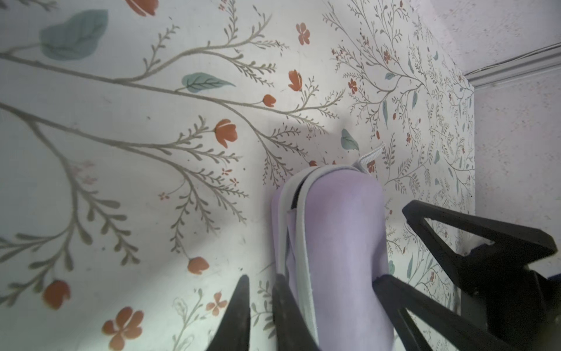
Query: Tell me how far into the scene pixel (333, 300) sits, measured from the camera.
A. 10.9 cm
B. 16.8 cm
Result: A
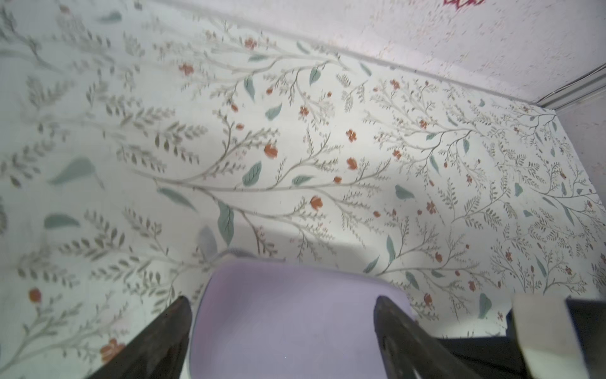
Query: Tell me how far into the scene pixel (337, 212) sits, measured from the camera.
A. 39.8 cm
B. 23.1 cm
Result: B
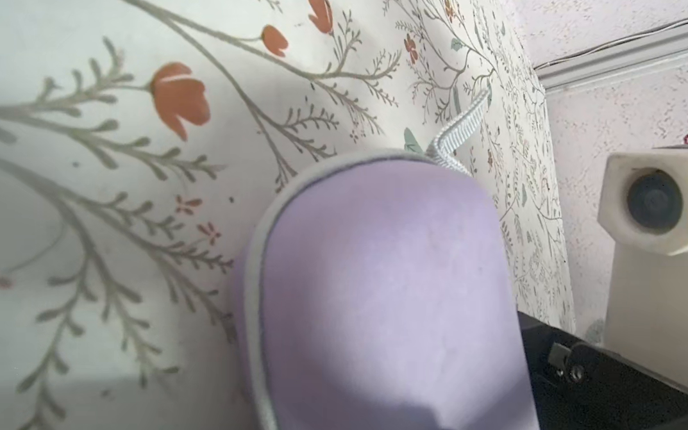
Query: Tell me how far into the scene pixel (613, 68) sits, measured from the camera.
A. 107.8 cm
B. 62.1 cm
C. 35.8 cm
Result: B
